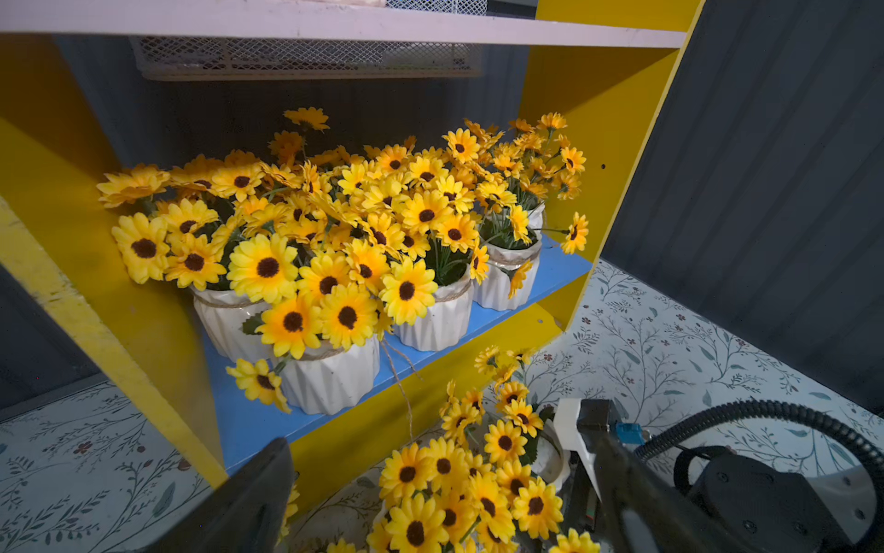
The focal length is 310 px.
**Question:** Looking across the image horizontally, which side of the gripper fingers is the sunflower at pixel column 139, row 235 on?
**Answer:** Left

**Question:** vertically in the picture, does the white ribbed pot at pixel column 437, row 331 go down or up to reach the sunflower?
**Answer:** Up

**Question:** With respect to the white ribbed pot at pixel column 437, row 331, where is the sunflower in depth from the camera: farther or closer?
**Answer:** Closer

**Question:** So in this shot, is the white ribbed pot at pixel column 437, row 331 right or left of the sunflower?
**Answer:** Right

